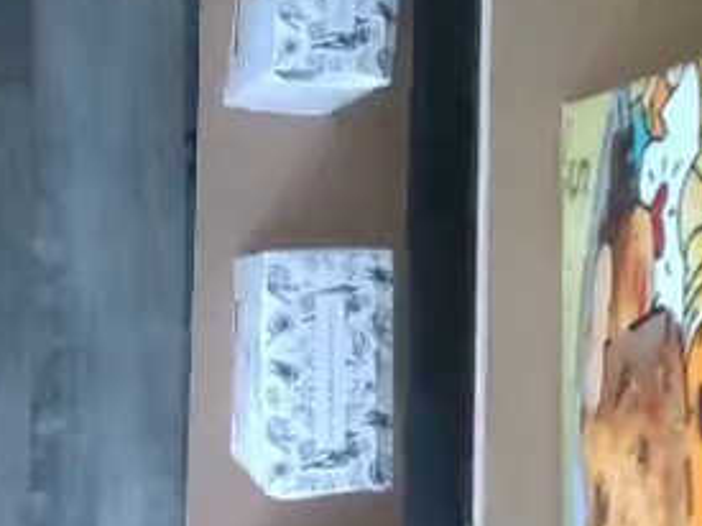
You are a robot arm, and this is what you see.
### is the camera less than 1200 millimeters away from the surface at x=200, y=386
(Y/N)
Y

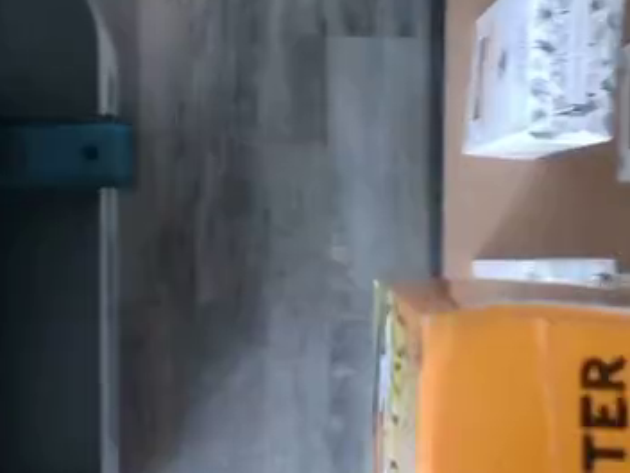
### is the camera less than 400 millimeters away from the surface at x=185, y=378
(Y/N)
N

